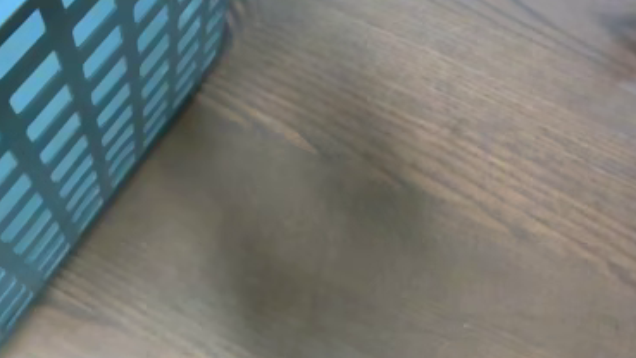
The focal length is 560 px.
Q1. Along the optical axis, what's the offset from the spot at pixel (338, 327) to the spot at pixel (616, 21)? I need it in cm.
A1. The gap is 16.4 centimetres.

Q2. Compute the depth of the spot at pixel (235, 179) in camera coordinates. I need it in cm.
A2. Looks like 42.7 centimetres.

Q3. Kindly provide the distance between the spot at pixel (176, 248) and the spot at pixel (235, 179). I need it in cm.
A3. Roughly 7.0 centimetres.

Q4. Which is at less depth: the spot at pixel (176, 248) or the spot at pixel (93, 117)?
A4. It's the spot at pixel (93, 117).

